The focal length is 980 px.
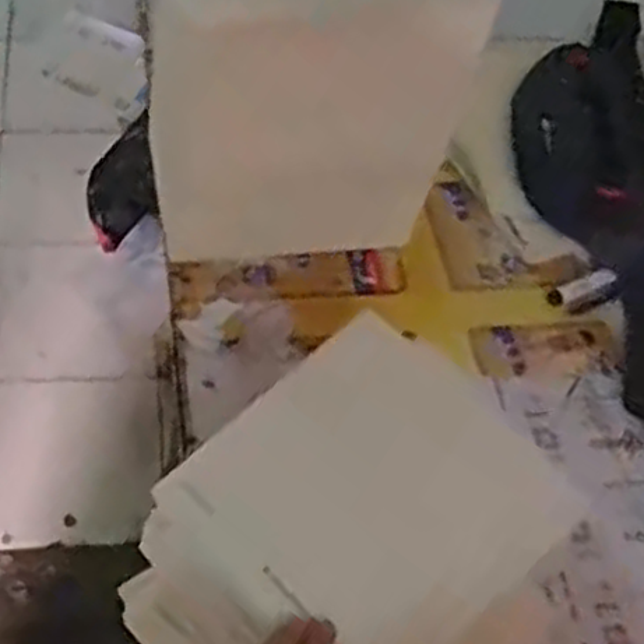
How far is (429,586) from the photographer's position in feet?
2.457

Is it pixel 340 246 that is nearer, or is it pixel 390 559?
pixel 390 559

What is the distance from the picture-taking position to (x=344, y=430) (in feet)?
2.516

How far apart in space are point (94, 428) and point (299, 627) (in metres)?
1.159

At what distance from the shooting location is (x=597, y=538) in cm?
80.6

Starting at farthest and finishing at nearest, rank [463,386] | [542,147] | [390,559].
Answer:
1. [542,147]
2. [463,386]
3. [390,559]

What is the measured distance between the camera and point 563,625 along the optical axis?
0.766 metres

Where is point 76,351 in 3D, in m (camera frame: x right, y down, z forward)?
(-0.453, 0.054, 1.781)

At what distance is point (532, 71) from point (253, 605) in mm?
692

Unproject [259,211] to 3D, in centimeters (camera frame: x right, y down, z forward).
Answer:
(-5.8, -10.1, 89.4)

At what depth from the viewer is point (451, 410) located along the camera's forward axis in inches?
32.04

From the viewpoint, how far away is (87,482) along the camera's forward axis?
1.675 meters

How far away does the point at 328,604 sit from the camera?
2.308ft

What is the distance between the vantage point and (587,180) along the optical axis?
1009mm

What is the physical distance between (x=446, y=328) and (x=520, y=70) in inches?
14.80

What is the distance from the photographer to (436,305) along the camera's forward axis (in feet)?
3.003

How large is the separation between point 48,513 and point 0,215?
72.4 centimetres

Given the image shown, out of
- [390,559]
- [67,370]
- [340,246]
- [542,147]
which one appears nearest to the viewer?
[390,559]

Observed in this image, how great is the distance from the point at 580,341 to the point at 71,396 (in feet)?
3.553

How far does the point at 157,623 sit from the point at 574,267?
534 millimetres

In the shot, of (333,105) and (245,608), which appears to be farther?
(333,105)

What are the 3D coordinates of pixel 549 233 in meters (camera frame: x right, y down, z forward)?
(0.222, -0.089, 0.996)

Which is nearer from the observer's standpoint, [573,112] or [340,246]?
[340,246]
